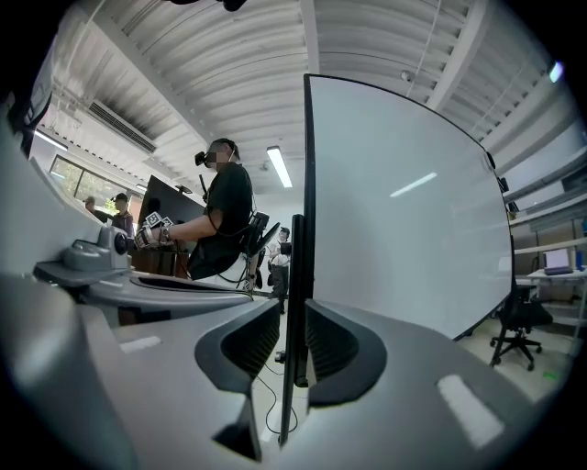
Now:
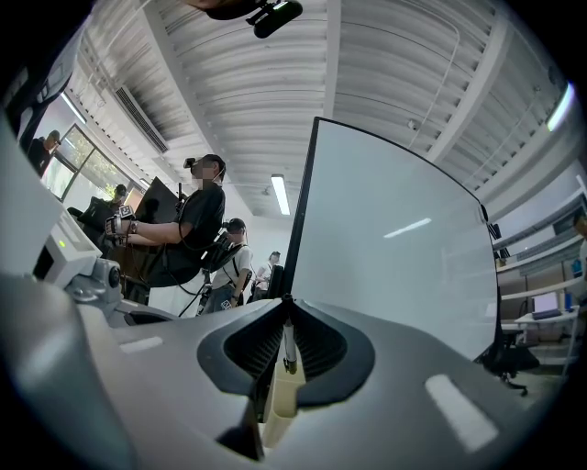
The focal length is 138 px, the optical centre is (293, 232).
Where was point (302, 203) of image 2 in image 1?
[309, 154]
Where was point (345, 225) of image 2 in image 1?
[357, 170]
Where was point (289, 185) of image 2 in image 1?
[286, 156]
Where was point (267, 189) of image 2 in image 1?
[265, 164]
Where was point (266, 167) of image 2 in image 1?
[259, 142]
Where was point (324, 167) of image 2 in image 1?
[324, 119]
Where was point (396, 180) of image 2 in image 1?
[400, 126]
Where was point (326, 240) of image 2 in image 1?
[341, 187]
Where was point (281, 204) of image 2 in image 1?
[281, 177]
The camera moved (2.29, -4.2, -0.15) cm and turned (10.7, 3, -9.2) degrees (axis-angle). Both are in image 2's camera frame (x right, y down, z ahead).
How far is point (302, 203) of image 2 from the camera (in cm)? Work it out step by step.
Same point in image 1: (309, 154)
Lens distortion: too large to triangulate
Depth ≈ 30.3 cm
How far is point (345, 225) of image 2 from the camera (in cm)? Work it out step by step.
Same point in image 1: (357, 170)
Lens distortion: too large to triangulate
Depth ≈ 29.6 cm
